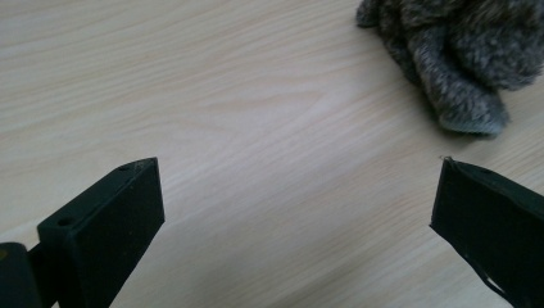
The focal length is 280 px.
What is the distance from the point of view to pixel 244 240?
0.13m

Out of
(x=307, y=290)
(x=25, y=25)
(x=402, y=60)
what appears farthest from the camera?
(x=25, y=25)

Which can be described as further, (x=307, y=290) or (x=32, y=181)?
(x=32, y=181)

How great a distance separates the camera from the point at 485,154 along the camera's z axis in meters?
0.15

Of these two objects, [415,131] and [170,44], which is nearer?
[415,131]

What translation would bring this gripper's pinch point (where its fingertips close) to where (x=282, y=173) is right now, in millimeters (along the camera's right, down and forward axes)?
(-4, 3, 31)

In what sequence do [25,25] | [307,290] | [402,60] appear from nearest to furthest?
[307,290] < [402,60] < [25,25]

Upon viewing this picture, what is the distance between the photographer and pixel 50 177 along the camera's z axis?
14.1cm

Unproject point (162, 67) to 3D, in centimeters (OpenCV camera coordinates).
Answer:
(-7.2, -5.7, 18.2)

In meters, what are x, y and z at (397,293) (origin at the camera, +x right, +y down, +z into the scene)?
(0.053, 0.059, 0.117)

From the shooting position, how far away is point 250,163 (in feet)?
0.48

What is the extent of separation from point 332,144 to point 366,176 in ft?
0.08

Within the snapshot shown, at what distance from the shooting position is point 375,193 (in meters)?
0.14

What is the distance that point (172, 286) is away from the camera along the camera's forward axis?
117 mm

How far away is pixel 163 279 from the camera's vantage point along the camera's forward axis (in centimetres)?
11.9

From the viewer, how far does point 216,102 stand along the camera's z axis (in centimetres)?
16.8

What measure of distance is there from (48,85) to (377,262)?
21.4cm

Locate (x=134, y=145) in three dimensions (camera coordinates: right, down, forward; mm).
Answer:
(-75, -5, 152)

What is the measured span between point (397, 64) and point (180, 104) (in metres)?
0.14

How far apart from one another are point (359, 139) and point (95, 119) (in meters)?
0.15

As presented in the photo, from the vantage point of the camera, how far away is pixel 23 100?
0.17 meters

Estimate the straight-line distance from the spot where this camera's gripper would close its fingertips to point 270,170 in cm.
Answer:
3.3

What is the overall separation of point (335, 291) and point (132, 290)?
0.281ft

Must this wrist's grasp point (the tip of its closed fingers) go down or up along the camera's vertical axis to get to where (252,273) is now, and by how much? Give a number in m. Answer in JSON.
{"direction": "down", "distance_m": 0.044}

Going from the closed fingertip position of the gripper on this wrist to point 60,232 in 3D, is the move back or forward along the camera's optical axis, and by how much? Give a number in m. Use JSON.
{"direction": "back", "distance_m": 0.058}

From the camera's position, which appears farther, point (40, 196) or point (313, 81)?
point (313, 81)

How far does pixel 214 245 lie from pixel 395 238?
83 millimetres
